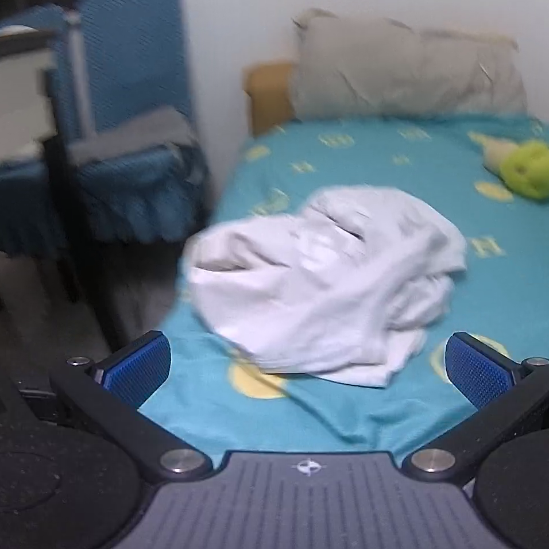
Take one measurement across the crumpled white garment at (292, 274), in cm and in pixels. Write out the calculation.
Real span: about 28.4 cm
Opposite edges: (183, 259), (451, 297)
Span in pixels = sqrt((451 - 183)^2 + (297 - 259)^2) = 271 px
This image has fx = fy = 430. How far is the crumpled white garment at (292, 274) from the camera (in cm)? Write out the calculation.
Depth = focal length * real span / span in pixels = 430 * 28.4 / 271 = 45.1 cm
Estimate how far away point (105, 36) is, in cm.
117.1
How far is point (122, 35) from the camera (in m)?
1.178
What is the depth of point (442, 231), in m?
0.510
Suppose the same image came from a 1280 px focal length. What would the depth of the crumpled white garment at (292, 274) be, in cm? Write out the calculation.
Depth = focal length * real span / span in pixels = 1280 * 28.4 / 271 = 134.1 cm
